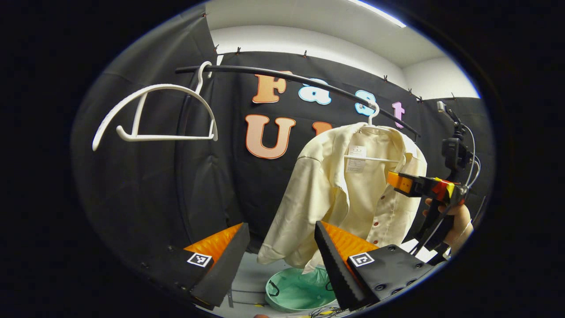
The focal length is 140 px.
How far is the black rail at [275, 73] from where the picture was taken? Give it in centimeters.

25.9

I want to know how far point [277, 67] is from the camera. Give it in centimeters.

87.5

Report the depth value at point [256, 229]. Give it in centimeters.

101.7

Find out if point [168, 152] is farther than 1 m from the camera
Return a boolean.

False

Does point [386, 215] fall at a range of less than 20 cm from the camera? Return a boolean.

False

